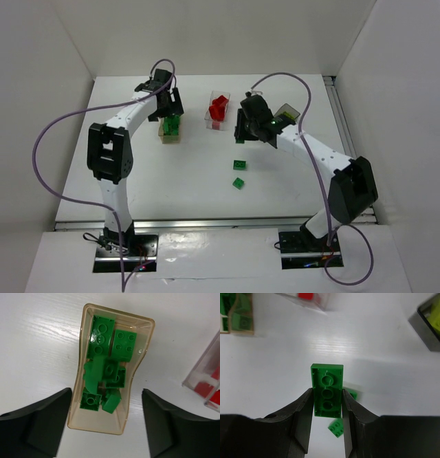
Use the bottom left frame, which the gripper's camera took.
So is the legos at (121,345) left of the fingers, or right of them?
right
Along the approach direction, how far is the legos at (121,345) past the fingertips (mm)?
approx. 76 millimeters
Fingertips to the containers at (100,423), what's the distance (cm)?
approx. 8.1 centimeters
